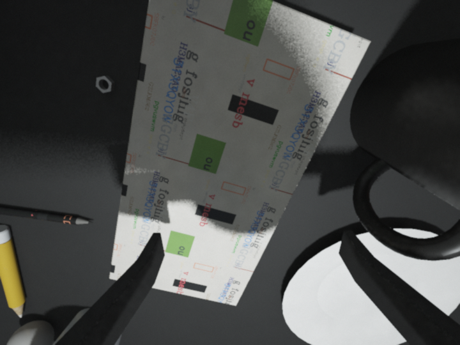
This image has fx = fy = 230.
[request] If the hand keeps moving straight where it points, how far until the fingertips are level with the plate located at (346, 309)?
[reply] I'd say 5.4 centimeters.
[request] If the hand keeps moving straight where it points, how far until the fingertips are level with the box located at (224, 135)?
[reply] I'd say 2.9 centimeters.
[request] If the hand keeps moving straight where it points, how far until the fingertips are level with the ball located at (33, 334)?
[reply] I'd say 3.2 centimeters.
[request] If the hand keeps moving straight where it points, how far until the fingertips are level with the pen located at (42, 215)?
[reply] I'd say 4.9 centimeters.
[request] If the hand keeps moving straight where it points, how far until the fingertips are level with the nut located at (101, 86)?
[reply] I'd say 5.4 centimeters.
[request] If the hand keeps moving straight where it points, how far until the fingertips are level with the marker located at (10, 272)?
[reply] I'd say 4.4 centimeters.
